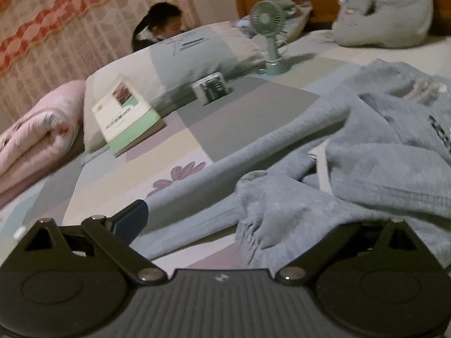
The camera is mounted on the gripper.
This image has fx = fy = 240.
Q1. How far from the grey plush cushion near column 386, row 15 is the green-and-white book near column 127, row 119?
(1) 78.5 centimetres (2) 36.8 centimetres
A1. 1

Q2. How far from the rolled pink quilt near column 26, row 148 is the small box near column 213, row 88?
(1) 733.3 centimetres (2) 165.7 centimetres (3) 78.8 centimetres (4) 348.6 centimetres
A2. 3

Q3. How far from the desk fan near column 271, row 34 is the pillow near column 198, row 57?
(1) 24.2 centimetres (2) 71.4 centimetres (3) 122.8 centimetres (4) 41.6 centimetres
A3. 1

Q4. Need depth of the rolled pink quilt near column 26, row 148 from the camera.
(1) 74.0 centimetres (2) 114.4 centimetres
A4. 1

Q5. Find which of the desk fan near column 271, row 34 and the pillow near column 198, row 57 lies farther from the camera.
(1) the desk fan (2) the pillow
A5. 2

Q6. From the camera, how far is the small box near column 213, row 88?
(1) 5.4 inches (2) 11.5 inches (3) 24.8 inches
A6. 3

